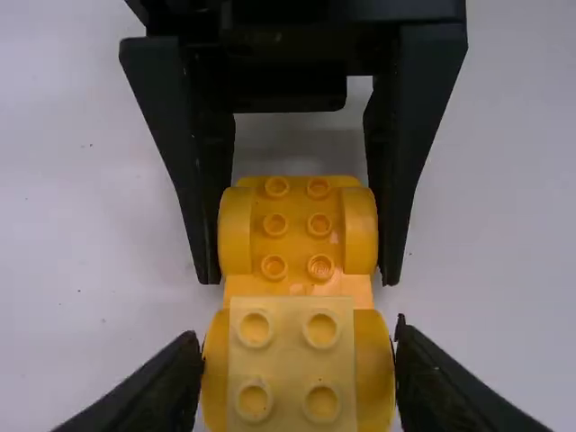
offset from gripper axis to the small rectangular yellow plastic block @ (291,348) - left by 2 mm; down by 4 mm
